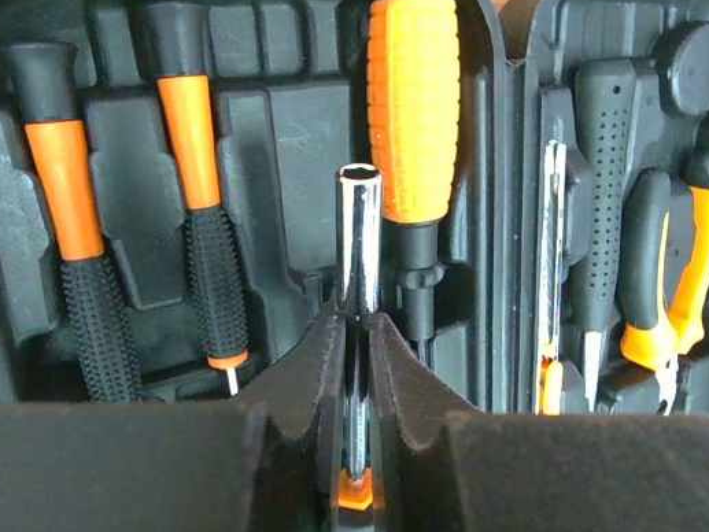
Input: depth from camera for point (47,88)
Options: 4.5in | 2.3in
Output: 4.5in
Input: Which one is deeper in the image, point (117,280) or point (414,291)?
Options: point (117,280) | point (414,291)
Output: point (414,291)
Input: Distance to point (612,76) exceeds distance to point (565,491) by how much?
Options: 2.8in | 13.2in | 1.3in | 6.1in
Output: 6.1in
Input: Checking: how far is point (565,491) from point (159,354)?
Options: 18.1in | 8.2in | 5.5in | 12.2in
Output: 5.5in
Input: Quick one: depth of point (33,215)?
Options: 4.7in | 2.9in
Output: 4.7in
